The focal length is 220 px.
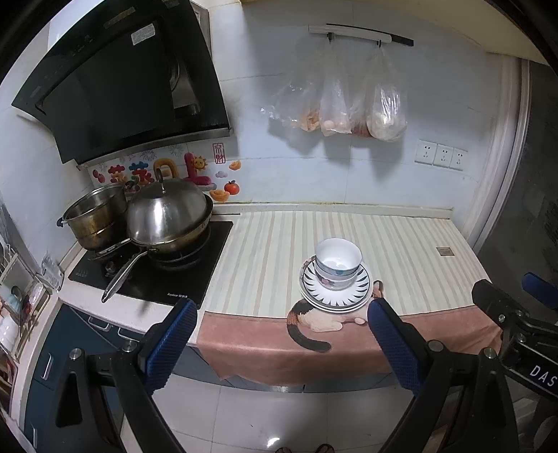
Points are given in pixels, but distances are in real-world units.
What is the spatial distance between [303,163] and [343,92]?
30.2 cm

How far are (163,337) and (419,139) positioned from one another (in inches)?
34.67

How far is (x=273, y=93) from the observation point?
0.570 meters

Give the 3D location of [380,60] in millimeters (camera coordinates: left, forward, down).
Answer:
(-306, 482, -515)

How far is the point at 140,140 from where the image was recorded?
64.1cm

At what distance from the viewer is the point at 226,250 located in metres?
0.724

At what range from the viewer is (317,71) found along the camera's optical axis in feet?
1.670

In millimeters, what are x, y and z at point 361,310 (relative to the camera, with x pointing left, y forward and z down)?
(-214, 514, 215)

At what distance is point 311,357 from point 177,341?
0.447 meters

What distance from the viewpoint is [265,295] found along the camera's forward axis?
57.5 cm

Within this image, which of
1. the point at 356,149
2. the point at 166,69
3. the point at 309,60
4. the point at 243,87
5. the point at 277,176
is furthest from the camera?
the point at 277,176

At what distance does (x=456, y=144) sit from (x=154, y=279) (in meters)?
1.212

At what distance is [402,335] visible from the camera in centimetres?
7.6

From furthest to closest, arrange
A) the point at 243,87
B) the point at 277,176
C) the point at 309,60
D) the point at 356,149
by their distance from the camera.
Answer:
the point at 277,176 > the point at 356,149 > the point at 243,87 > the point at 309,60

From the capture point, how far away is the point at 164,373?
7.1 centimetres

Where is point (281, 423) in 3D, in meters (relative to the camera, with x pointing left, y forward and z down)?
(-0.008, 0.784, 0.994)

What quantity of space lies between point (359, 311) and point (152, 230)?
0.600 meters

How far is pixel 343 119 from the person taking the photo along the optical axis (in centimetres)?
55.0

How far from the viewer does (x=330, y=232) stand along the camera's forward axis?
77.3 cm

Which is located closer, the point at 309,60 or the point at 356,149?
the point at 309,60

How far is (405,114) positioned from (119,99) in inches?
32.21

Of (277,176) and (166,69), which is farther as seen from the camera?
(277,176)

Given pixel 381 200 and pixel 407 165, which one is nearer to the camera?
pixel 407 165
